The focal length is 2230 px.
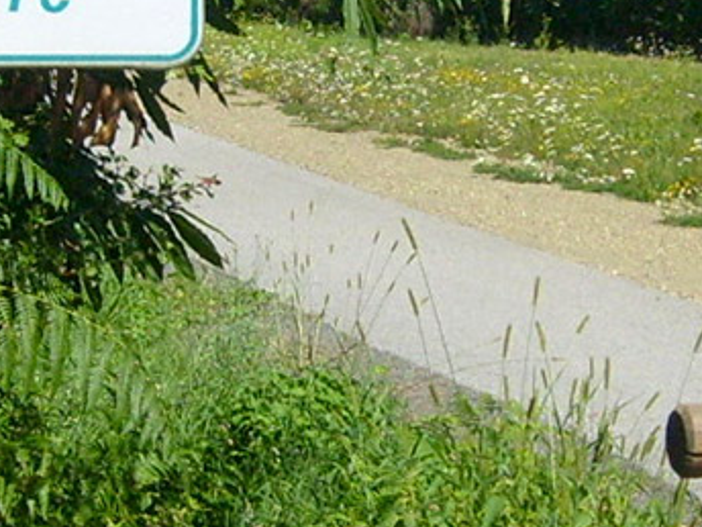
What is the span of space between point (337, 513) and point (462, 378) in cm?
384

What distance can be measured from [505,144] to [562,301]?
19.3 ft

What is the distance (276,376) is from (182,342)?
562mm

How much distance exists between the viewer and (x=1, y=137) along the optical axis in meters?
4.09

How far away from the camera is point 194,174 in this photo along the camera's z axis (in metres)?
13.1

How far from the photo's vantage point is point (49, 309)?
4.19 meters

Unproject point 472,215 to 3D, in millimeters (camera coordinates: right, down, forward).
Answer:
(696, -275, 12731)

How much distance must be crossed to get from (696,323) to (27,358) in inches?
238

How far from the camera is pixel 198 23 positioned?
2.20m

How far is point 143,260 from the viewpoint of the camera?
4.72 m

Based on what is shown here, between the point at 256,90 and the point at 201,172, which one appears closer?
the point at 201,172

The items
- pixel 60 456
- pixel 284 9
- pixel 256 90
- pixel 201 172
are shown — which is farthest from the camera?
pixel 256 90

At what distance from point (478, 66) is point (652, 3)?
522 centimetres

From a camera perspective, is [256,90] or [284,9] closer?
[284,9]

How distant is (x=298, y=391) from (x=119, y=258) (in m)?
0.47

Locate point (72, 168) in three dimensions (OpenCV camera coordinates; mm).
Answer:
(-576, -197, 4629)

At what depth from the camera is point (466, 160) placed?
604 inches

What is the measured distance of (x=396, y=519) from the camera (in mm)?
4256

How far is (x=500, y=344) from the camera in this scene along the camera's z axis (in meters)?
9.06

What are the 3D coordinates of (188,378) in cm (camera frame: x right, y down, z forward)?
(-35, 25, 483)

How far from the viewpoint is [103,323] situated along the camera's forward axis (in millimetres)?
4434

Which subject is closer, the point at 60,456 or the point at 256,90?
the point at 60,456

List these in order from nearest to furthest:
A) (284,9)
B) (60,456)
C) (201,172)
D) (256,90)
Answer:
(60,456) → (284,9) → (201,172) → (256,90)
